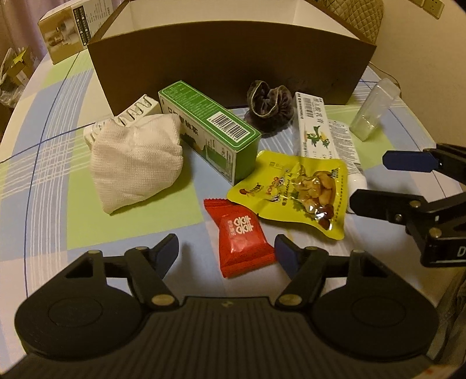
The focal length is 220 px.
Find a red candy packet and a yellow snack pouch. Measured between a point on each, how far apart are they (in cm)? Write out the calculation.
Red candy packet: at (243, 236), depth ~ 16.7 cm
Yellow snack pouch: at (303, 192), depth ~ 18.5 cm
Offset in the image plane ~ 6.4 cm
Depth offset = 18.5 - 16.7 = 1.8 cm
Distance = sqrt(offset in the image plane**2 + depth offset**2) = sqrt(6.4**2 + 1.8**2) = 6.6 cm
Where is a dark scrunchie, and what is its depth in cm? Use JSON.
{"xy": [269, 106], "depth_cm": 22.2}
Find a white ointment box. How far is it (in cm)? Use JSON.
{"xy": [313, 128], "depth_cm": 22.6}
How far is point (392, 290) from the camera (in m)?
0.053
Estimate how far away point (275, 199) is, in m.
0.189
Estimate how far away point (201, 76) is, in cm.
21.8
